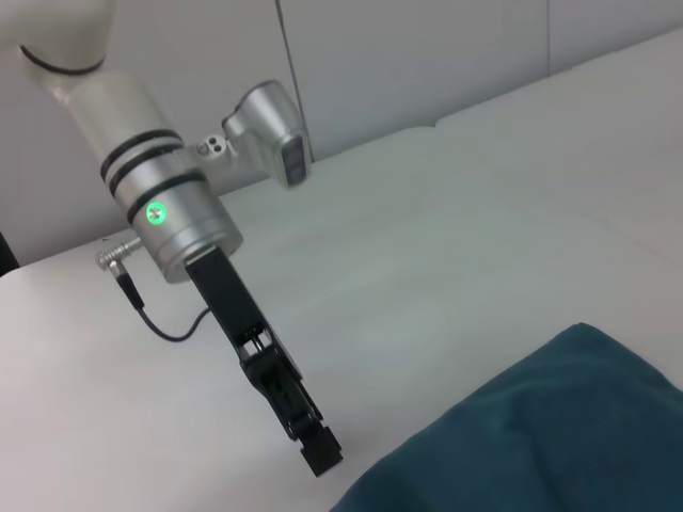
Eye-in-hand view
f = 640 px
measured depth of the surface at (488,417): 45.1 cm
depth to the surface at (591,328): 50.7 cm
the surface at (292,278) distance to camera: 65.3 cm
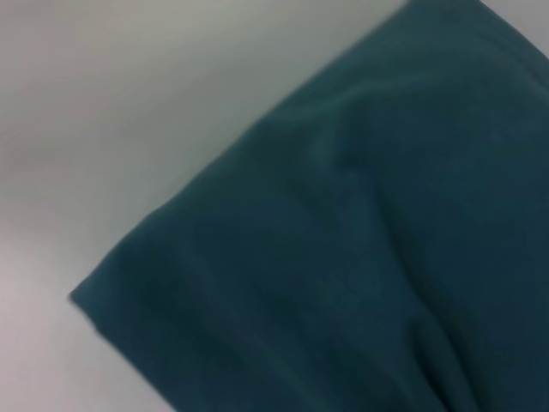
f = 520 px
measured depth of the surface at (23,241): 25.0 cm
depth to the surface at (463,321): 21.9 cm
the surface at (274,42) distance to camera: 29.1 cm
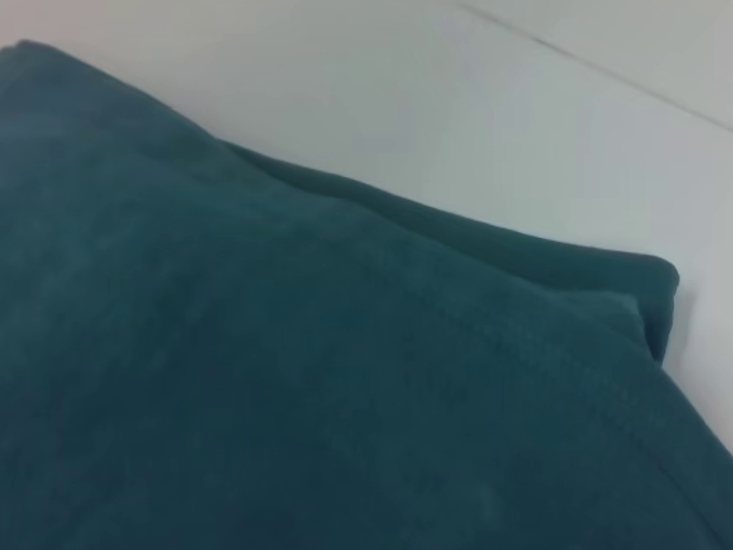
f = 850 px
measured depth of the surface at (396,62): 31.2 cm
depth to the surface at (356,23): 32.5 cm
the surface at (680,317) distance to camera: 24.8 cm
